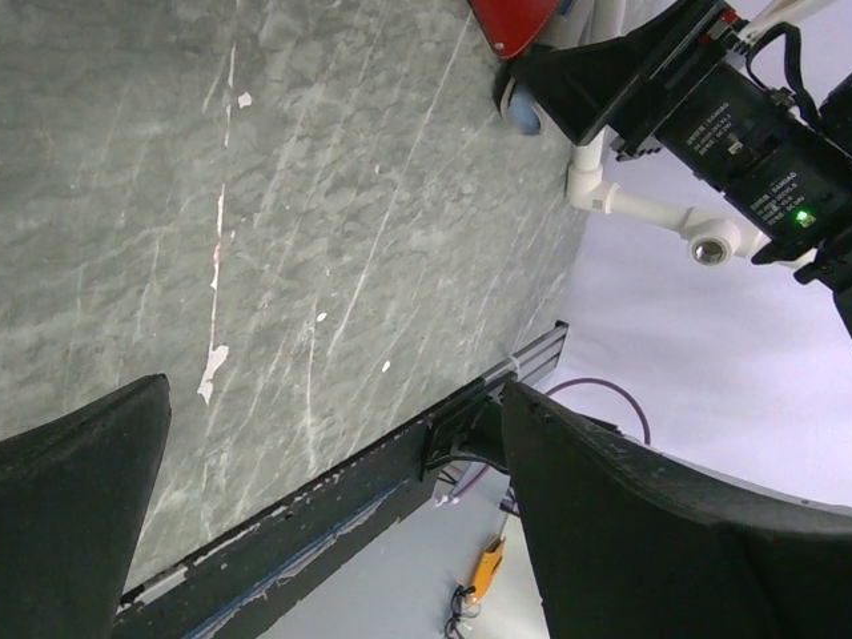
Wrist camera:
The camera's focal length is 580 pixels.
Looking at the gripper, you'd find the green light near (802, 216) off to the right in this shot.
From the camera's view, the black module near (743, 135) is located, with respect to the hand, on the right.
